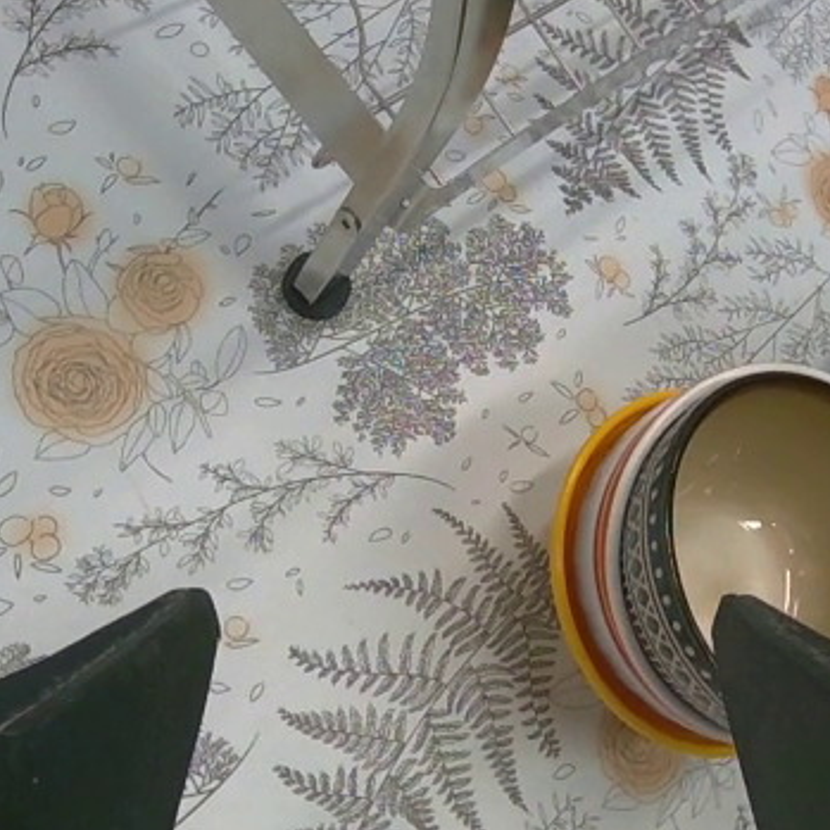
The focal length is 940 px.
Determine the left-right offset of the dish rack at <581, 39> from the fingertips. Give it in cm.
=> right 4.8 cm
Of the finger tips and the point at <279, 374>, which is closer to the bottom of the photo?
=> the finger tips
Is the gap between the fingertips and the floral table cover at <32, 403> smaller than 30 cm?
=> yes
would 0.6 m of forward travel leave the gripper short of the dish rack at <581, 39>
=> no
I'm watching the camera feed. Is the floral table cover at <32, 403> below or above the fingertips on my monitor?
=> above
